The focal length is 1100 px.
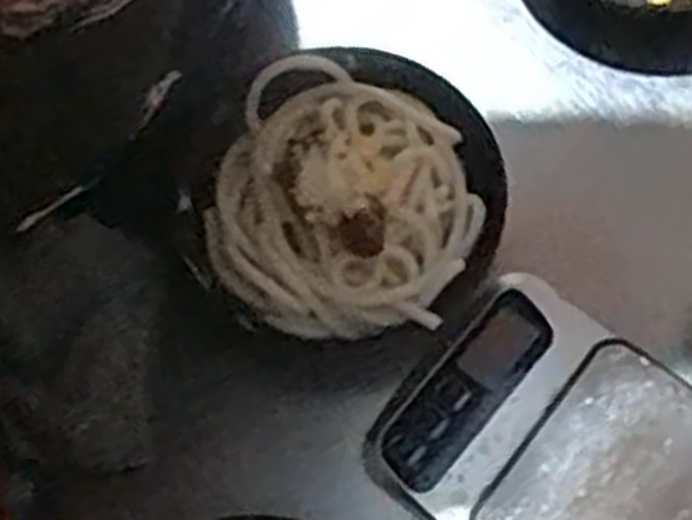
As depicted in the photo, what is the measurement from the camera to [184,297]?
0.607 meters

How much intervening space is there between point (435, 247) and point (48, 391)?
21.7 centimetres

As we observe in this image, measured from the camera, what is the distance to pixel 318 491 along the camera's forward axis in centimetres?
58.2

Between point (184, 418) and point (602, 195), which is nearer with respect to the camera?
point (184, 418)

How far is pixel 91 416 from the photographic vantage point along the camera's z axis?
579 millimetres

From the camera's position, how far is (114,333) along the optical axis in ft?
1.957

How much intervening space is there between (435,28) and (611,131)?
5.01 inches

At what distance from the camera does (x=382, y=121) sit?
0.590 meters

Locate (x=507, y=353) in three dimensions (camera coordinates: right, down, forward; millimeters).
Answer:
(85, 49, 577)

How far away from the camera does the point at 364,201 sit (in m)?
0.560

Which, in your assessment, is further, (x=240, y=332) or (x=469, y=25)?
(x=469, y=25)

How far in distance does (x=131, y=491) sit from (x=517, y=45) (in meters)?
0.346

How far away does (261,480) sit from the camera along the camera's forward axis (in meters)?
0.582

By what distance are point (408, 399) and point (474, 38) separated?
236mm

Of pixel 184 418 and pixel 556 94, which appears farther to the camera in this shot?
pixel 556 94

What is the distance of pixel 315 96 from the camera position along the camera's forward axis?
60.1cm

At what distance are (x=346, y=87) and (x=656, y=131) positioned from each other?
0.185 meters

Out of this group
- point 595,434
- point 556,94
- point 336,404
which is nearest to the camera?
point 595,434

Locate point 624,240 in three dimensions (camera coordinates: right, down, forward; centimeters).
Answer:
(16.4, -1.1, 65.1)

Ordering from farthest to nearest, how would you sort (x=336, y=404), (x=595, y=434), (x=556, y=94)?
(x=556, y=94), (x=336, y=404), (x=595, y=434)

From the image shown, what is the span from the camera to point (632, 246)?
0.648m

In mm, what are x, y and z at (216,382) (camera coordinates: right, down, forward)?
(-71, 67, 598)

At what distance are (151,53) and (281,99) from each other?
2.91 inches
